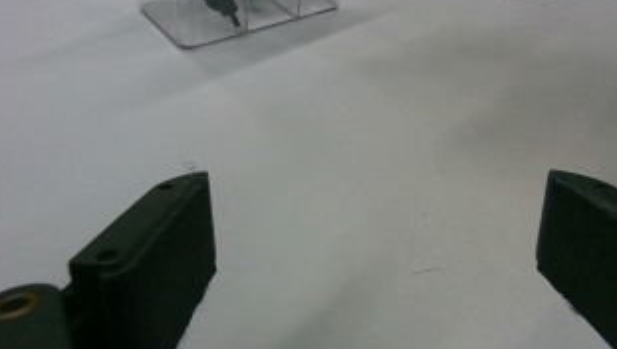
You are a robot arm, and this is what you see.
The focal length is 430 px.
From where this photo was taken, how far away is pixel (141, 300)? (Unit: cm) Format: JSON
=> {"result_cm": 6.9}
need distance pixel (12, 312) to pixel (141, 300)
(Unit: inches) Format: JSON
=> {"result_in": 0.6}
